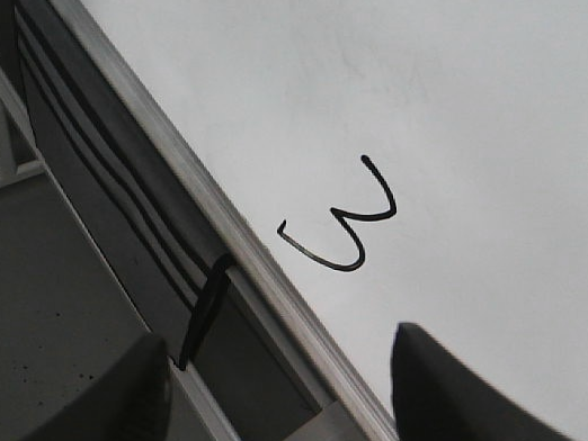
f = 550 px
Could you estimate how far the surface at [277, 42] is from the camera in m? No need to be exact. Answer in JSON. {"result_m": 0.32}
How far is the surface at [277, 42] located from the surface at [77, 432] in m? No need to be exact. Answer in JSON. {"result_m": 0.28}
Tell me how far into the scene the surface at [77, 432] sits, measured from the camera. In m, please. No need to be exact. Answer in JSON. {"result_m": 0.08}
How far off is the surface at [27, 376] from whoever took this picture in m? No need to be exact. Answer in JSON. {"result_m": 1.03}
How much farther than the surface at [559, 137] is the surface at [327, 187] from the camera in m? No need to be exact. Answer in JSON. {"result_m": 0.06}
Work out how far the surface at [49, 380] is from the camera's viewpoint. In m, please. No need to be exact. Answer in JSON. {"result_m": 1.04}
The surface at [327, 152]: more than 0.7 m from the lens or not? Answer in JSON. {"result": false}
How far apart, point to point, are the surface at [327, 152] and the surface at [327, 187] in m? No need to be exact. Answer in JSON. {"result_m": 0.02}
